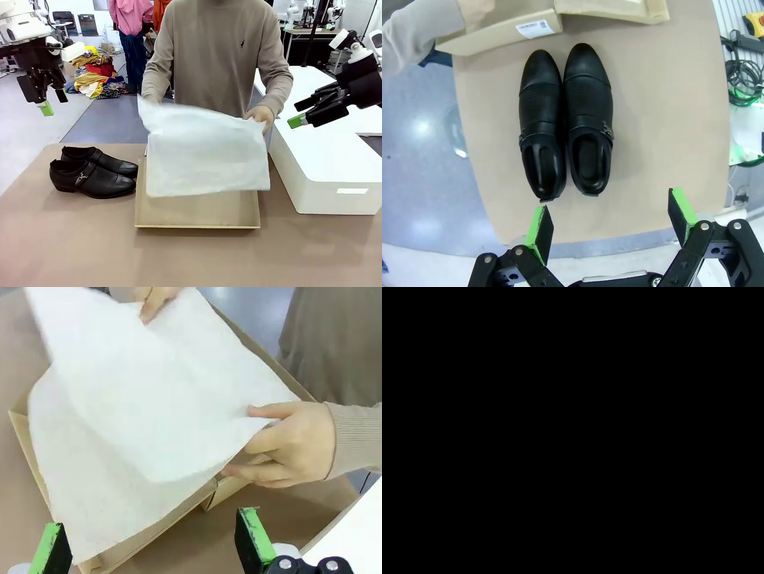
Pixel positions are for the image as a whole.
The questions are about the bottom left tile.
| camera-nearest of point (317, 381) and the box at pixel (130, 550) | the box at pixel (130, 550) |
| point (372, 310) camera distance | 38.6 centimetres |
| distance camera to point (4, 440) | 55.8 centimetres |
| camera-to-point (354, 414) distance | 29.5 centimetres |
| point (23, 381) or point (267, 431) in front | point (267, 431) |
